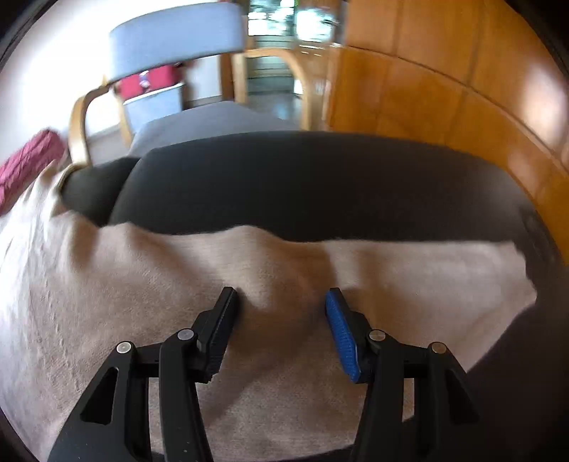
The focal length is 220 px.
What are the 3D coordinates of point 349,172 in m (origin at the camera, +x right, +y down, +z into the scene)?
(0.078, -0.074, 0.231)

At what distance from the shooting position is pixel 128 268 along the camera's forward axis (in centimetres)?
12.0

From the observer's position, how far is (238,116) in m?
0.524

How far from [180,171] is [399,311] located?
24.8 centimetres

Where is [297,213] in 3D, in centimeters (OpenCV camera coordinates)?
(1.5, -2.2, 18.8)

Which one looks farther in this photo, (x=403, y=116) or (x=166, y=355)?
(x=403, y=116)

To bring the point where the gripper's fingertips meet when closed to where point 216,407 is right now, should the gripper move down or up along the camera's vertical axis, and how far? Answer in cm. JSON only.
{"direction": "down", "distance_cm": 4.8}

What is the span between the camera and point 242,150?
0.248 meters

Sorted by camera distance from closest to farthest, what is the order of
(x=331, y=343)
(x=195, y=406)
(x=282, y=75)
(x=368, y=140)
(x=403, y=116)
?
(x=195, y=406), (x=331, y=343), (x=368, y=140), (x=403, y=116), (x=282, y=75)

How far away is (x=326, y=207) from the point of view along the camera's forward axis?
7.61 inches

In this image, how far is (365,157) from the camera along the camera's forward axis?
25.6cm

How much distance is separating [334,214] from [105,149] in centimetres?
223.7

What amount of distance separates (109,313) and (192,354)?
8.0 cm

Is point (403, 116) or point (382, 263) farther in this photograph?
point (403, 116)

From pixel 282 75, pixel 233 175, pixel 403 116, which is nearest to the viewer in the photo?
pixel 233 175

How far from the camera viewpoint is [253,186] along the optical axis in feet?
0.683

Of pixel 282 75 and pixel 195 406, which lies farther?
pixel 282 75

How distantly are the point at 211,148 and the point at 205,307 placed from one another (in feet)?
0.691

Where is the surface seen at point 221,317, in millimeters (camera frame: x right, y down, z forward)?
(-26, 35, 89)

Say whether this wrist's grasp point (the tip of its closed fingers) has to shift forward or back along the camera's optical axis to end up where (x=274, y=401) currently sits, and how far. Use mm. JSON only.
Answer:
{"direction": "back", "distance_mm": 44}

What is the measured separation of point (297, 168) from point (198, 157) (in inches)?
4.67

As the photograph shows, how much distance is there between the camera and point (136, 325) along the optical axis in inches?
3.83

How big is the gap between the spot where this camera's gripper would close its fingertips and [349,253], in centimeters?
6.0

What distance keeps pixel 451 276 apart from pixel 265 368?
6.55 inches

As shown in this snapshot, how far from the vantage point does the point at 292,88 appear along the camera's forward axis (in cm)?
235.9

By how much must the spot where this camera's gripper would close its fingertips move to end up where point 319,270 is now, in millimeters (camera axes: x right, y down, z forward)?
(24, -16, 9)

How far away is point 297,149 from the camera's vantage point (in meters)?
0.256
